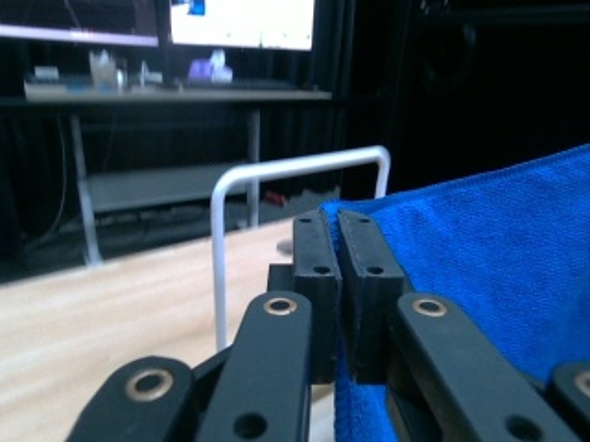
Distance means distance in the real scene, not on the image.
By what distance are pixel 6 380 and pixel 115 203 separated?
1443mm

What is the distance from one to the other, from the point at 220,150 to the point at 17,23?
1111 millimetres

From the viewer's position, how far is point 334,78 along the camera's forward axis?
2.336 metres

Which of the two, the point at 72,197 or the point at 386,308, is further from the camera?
the point at 72,197

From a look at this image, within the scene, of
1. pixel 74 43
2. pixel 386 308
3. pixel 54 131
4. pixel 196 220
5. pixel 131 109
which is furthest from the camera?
pixel 196 220

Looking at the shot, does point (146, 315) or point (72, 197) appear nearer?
point (146, 315)

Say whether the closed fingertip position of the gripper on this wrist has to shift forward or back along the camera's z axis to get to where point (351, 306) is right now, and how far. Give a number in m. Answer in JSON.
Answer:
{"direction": "back", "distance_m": 0.031}

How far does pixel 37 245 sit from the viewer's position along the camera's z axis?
1.777 m

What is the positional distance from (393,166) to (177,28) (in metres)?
1.006

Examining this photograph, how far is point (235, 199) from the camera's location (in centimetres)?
242.7

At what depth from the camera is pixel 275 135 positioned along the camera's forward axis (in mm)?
2437

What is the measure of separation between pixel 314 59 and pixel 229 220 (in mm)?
992

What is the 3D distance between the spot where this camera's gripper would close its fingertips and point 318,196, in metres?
2.632

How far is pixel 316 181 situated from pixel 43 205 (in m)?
1.600

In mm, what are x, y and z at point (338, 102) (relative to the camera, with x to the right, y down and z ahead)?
(152, -420, 1414)

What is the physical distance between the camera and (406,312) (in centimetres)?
7.0

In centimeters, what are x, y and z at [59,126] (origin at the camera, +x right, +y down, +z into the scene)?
(-100.5, -40.6, 169.2)

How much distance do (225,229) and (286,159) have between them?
70.5 centimetres

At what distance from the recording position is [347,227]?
10.2cm

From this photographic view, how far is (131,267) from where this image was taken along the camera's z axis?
0.495 meters

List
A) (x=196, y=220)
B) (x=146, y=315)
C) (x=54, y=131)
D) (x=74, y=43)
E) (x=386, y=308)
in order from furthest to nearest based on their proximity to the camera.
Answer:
(x=196, y=220) > (x=54, y=131) > (x=74, y=43) > (x=146, y=315) > (x=386, y=308)

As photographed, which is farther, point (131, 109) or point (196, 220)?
point (196, 220)

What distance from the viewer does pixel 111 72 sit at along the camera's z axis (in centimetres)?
118.8

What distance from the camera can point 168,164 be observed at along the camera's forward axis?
2.084 metres

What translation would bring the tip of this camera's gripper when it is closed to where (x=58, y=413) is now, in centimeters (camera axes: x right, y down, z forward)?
(-18.8, 13.8, 18.5)

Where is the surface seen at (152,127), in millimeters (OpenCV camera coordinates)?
(-707, -461, 1971)

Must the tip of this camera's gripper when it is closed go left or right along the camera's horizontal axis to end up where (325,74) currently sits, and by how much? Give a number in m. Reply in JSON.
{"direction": "right", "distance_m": 0.165}
